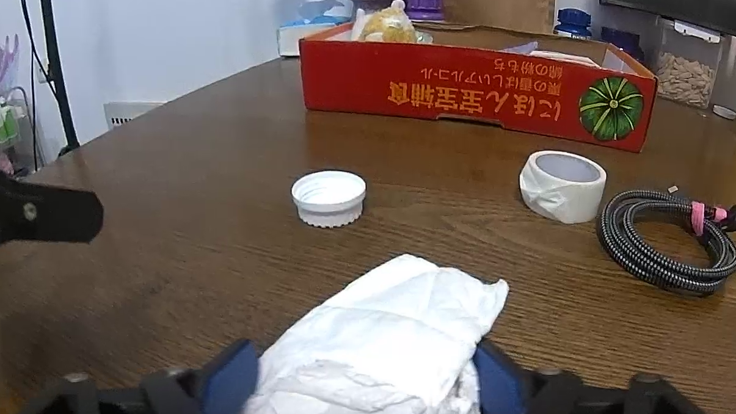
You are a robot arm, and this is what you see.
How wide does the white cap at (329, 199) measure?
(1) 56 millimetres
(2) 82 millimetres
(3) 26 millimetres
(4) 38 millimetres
4
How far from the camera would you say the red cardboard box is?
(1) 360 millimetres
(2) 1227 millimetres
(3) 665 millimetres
1
